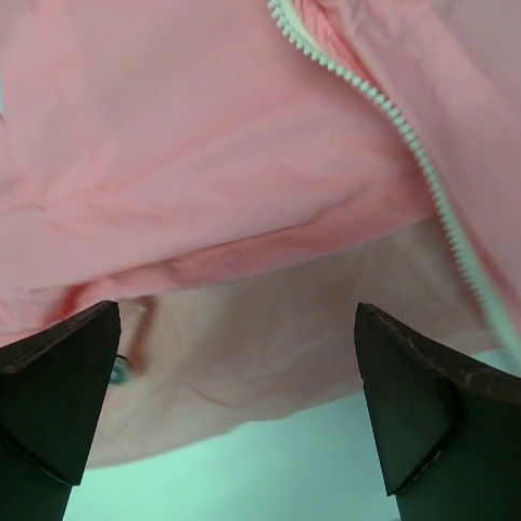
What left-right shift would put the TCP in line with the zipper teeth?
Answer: right 0.8 inches
